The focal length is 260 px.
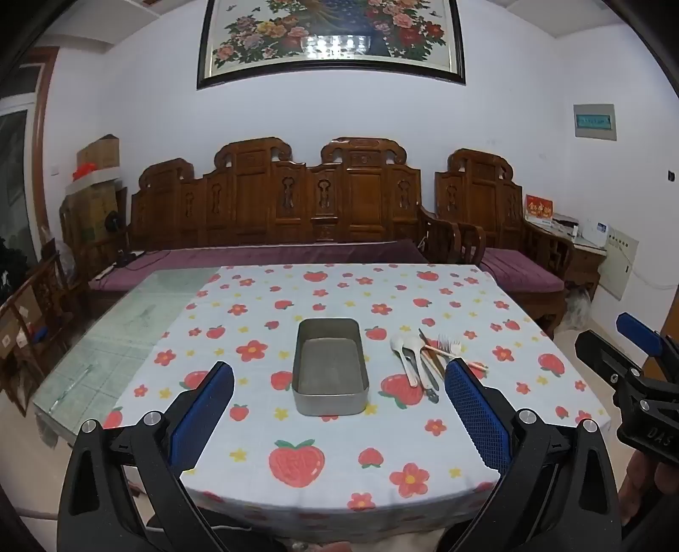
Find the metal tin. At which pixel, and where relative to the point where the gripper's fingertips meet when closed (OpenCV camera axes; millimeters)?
(330, 365), offset (-17, 115, 363)

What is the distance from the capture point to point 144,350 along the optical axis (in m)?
0.501

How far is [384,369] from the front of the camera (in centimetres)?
48.7

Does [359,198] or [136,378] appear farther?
[359,198]

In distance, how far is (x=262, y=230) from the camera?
1.543 meters

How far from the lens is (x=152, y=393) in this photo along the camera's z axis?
391 mm

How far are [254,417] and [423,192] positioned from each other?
1.588m

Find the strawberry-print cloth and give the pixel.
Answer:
(340, 459)

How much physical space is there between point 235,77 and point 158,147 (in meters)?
0.761

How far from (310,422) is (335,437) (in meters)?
0.049

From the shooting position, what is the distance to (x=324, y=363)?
50.1 centimetres

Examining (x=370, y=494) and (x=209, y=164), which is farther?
(x=209, y=164)

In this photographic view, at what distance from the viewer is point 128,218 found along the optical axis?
153.1 centimetres

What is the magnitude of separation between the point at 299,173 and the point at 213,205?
601 millimetres

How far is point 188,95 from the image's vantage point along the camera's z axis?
122.1cm

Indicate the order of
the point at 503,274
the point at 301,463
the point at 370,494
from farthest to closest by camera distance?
the point at 503,274, the point at 301,463, the point at 370,494

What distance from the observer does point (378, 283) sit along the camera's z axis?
2.691 feet

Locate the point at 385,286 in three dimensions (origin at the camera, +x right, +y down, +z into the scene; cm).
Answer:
(14.4, -0.7, 79.3)

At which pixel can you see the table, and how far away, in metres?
(127, 340), 0.526 metres

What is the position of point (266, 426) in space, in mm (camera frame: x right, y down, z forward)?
(-116, 220, 367)
